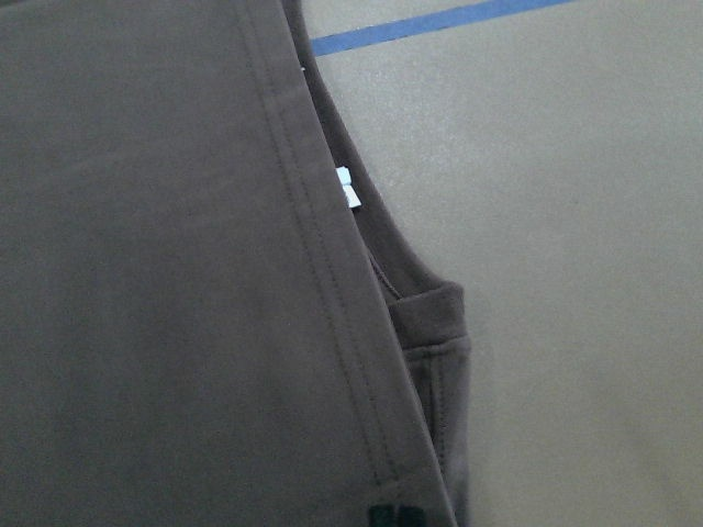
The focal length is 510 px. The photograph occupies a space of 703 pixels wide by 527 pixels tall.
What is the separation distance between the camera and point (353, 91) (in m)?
0.219

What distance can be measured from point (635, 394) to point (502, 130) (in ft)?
0.366

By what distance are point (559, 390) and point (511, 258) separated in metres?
0.049

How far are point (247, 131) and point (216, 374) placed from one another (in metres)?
0.100

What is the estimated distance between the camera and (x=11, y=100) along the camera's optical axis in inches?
8.80

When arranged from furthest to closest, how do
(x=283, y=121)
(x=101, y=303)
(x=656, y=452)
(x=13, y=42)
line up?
(x=13, y=42), (x=283, y=121), (x=101, y=303), (x=656, y=452)

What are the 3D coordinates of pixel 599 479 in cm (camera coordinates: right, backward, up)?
(7.9, -16.3, -7.0)

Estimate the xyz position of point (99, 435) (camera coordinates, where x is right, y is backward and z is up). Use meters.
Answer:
(-0.086, -0.172, -0.059)

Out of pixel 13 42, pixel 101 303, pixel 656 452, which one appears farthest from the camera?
pixel 13 42

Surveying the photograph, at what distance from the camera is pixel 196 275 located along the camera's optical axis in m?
0.191

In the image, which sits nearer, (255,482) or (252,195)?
(255,482)

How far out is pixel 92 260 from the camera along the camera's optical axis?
0.195 meters

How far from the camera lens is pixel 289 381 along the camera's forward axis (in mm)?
176

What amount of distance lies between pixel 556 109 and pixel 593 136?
1.9cm

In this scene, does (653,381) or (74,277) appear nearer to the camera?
(653,381)

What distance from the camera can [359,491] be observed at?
16.3 cm

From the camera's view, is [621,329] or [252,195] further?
[252,195]

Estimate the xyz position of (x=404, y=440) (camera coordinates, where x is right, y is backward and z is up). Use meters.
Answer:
(0.017, -0.168, -0.059)

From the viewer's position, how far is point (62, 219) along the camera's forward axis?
202 mm

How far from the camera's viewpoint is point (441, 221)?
0.196 meters

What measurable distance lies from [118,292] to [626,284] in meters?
0.187

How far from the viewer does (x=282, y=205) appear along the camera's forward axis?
0.200 metres

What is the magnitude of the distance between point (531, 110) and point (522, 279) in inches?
2.96
